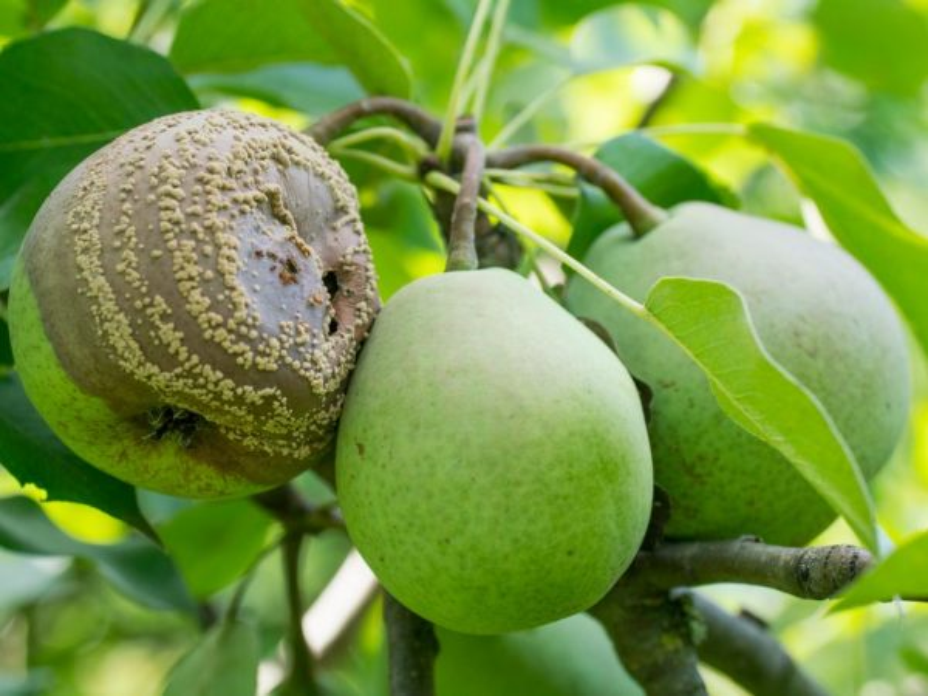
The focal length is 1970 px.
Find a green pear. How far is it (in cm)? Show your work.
Location: (195, 303)
Opposite edges: (139, 483), (254, 118)
Apparent span = √((254 - 139)² + (483 - 118)²) = 383 px
Actual span ≈ 6.7 cm
Distance = focal length · actual span / apparent span = 1970 · 6.7 / 383 = 34.5 cm
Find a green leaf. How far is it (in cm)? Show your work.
Location: (763, 390)
Opposite edges: (664, 279), (874, 548)
Apparent span = √((874 - 664)² + (548 - 279)²) = 341 px
Actual span ≈ 5.8 cm
Distance = focal length · actual span / apparent span = 1970 · 5.8 / 341 = 33.5 cm
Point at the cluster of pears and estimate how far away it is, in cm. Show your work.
Location: (443, 378)
Opposite edges: (10, 297), (888, 452)
Apparent span = √((888 - 10)² + (452 - 297)²) = 892 px
Actual span ≈ 15.7 cm
Distance = focal length · actual span / apparent span = 1970 · 15.7 / 892 = 34.7 cm
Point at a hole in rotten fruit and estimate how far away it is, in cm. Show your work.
Location: (331, 291)
Opposite edges: (330, 271), (334, 333)
Apparent span = √((334 - 330)² + (333 - 271)²) = 62 px
Actual span ≈ 1.2 cm
Distance = focal length · actual span / apparent span = 1970 · 1.2 / 62 = 38.1 cm
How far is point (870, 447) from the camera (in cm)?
39.6
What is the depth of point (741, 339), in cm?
33.5
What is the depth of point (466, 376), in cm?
33.9
